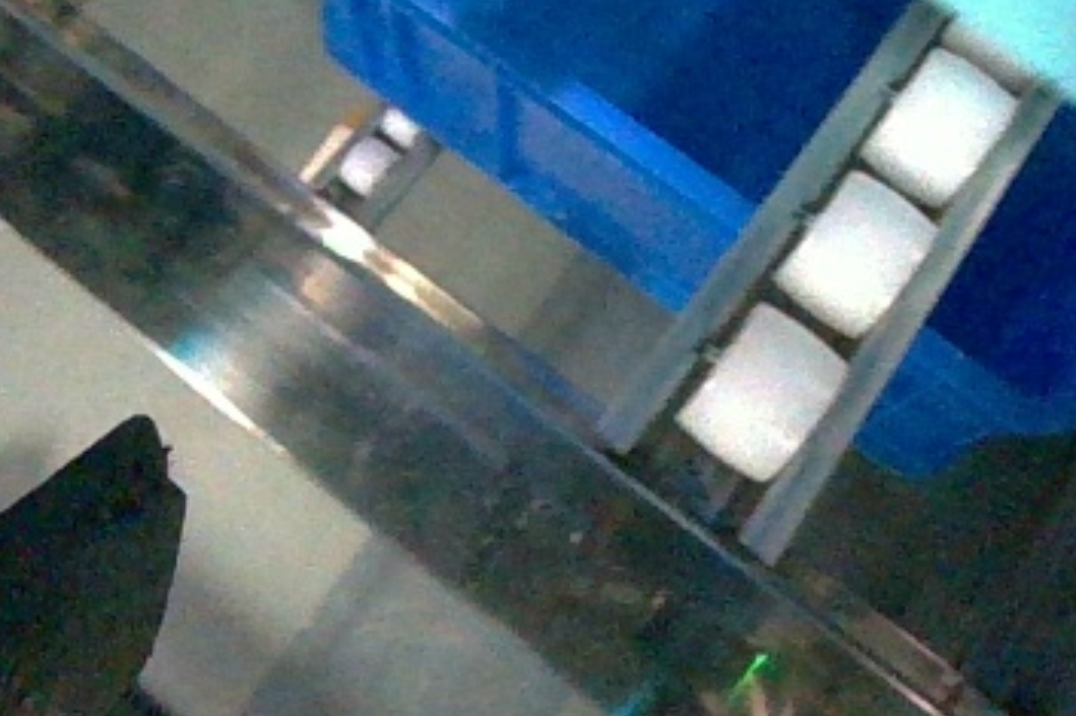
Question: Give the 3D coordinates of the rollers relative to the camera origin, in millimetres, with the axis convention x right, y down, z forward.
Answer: (62, 11, 255)

